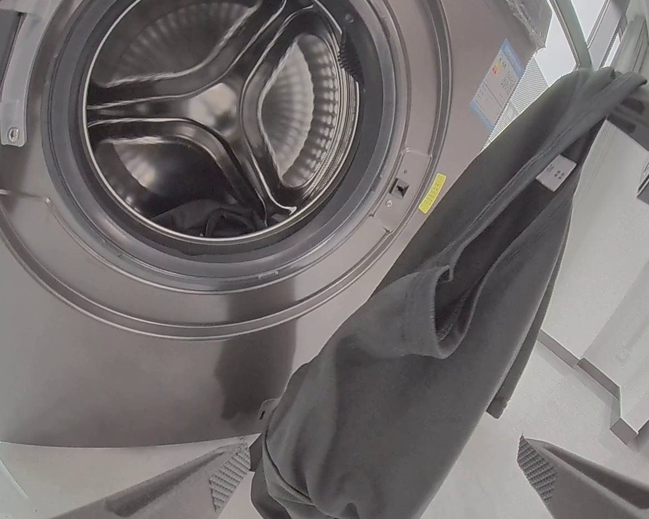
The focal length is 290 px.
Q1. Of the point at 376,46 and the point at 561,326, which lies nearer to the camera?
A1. The point at 376,46

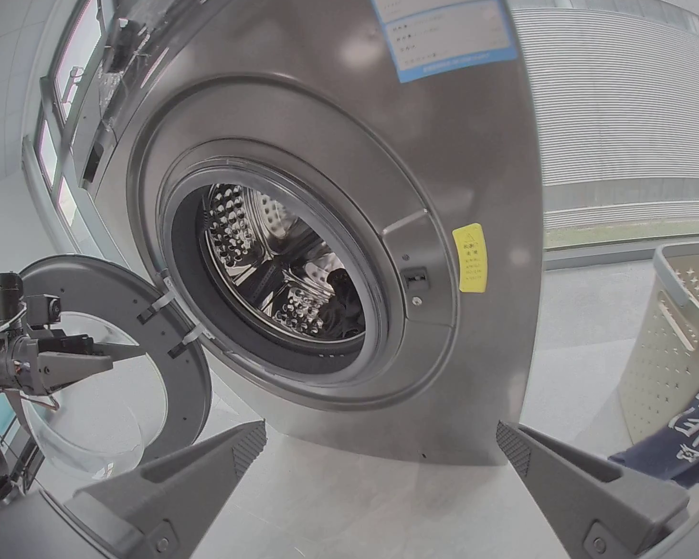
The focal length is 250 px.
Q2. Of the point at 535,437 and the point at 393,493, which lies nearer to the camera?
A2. The point at 535,437

